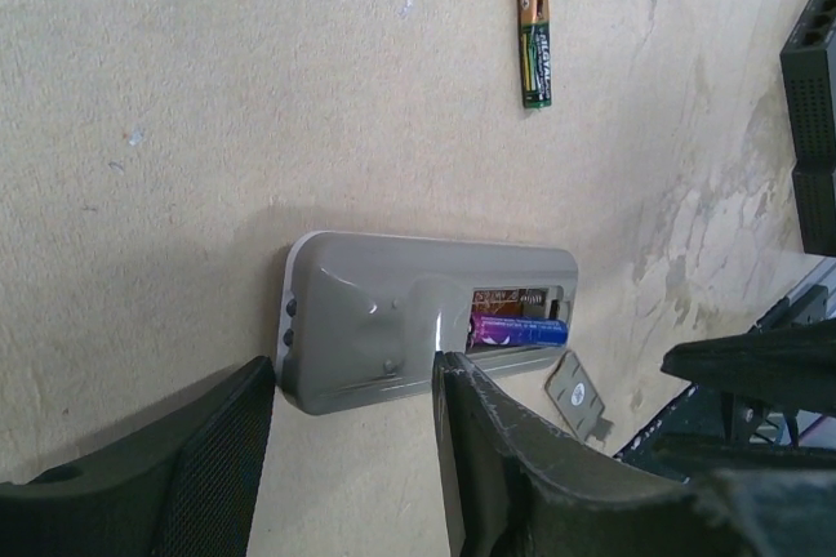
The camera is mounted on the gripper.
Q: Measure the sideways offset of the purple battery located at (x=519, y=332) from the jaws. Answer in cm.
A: 5 to the right
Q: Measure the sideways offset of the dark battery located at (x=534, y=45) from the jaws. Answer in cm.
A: 6 to the right
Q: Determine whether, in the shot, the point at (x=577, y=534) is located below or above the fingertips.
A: below
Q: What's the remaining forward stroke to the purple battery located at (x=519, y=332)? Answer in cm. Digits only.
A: 3
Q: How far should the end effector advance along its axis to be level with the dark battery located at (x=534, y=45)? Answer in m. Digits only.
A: 0.11
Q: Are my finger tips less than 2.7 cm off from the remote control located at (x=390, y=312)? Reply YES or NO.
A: YES
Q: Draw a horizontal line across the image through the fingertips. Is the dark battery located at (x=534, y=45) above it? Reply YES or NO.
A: YES
